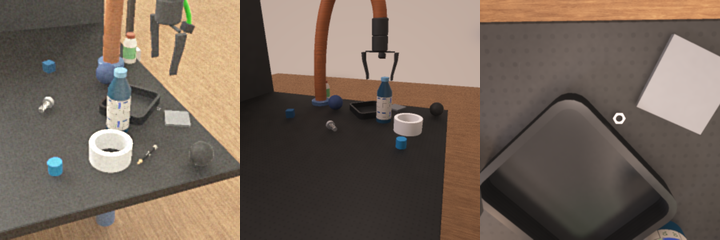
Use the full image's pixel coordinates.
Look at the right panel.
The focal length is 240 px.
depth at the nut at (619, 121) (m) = 0.225
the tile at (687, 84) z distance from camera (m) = 0.213
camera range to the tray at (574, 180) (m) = 0.242
